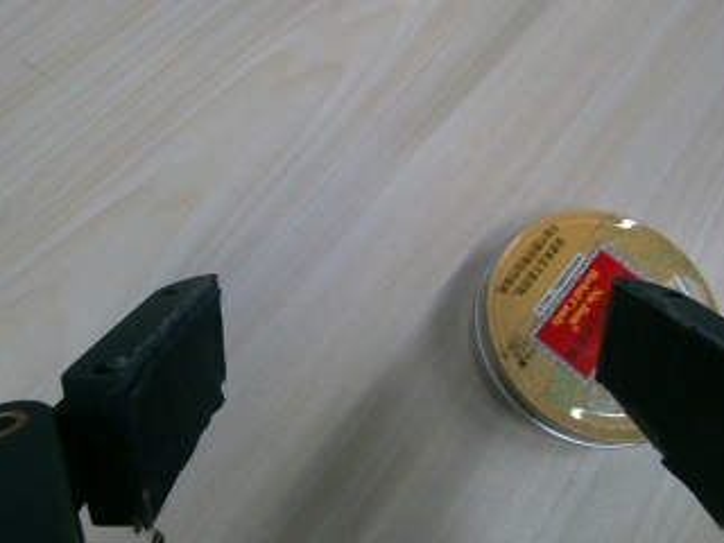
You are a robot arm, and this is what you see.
Which is closer to where the photo was taken from, the point at 170,324 or the point at 564,132? Tell me briefly.
Answer: The point at 170,324.
Which is closer to where the photo was taken from, the point at 410,37 or the point at 569,462? Tell me briefly.
Answer: The point at 569,462.
Which is closer to where the photo was taken from, the point at 571,385 or the point at 639,111? Tell me briefly.
Answer: The point at 571,385.
Any idea how far the point at 569,462 is from the point at 410,37? A rough figure will do. Answer in a sentence.
Answer: They're about 0.17 m apart.
How far is the point at 254,435 from me, looking through this camera? A rough figure will do. Answer in a sentence.
Answer: The depth is 0.15 m.
